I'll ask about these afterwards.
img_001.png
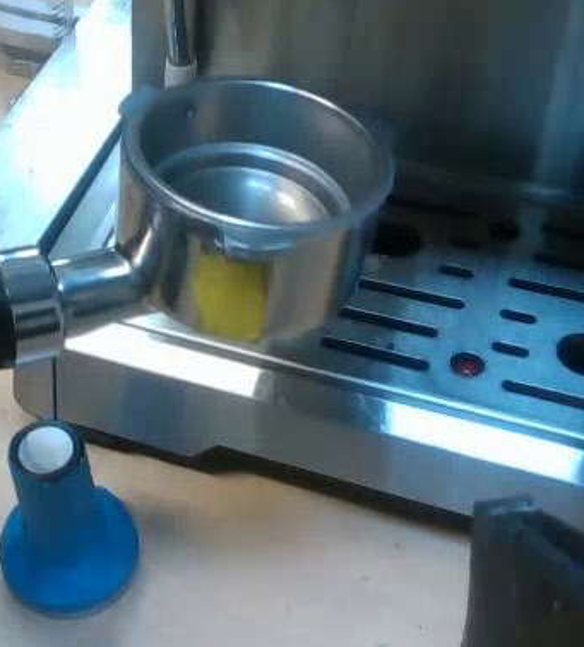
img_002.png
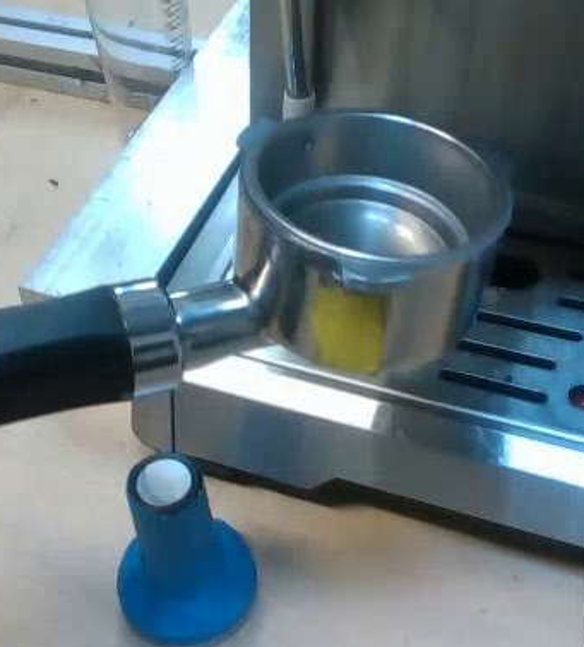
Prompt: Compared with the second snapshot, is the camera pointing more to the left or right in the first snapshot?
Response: right

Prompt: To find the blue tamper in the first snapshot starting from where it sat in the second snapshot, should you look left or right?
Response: left

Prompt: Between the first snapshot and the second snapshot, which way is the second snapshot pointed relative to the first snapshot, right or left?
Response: left

